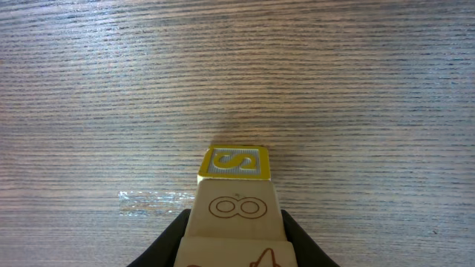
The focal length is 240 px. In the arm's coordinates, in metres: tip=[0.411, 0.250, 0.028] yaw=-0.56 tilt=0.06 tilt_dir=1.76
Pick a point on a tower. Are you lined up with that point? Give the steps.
Tower: at (237, 211)
Spot straight below the gripper: (238, 170)
Error right in the image: about 0.002 m
Error up in the image: about 0.014 m, after correcting for the viewing angle (in raw pixels, the point is below the landing spot)
Image right, in the arm's axes = (cos(yaw), sin(yaw)) = (cos(-0.56), sin(-0.56)) = (0.847, -0.531)
Image up, in the arm's axes = (-sin(yaw), cos(yaw)) = (0.531, 0.847)
Move = error right * image right + error up * image up = 0.002 * (0.847, -0.531) + 0.014 * (0.531, 0.847) = (0.009, 0.011) m
Target = tip + move = (0.411, 0.250) + (0.009, 0.011) = (0.420, 0.261) m
Length of the move = sqrt(0.009^2 + 0.011^2) = 0.014 m
Lined up (within 0.02 m)? 0.014 < 0.02, so yes
